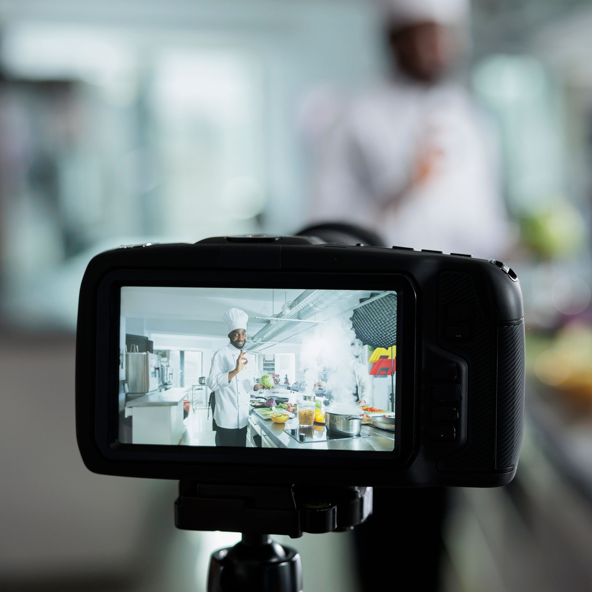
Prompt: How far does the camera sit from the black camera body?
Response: Roughly 18.6in

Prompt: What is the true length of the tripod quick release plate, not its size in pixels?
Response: Roughly 3.1in

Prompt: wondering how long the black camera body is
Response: Roughly 6.9in

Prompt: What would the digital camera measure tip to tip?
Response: Roughly 6.9in

